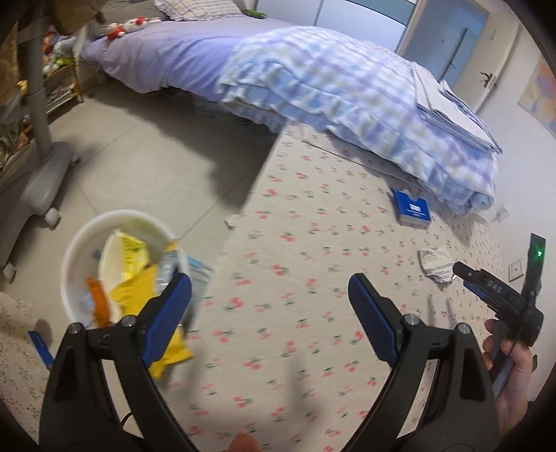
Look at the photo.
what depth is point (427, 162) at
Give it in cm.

30.9

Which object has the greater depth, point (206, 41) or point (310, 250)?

point (206, 41)

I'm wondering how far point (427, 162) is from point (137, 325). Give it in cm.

45.0

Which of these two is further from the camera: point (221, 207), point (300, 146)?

point (221, 207)

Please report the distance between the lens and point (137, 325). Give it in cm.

6.4

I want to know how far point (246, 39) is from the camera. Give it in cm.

42.8

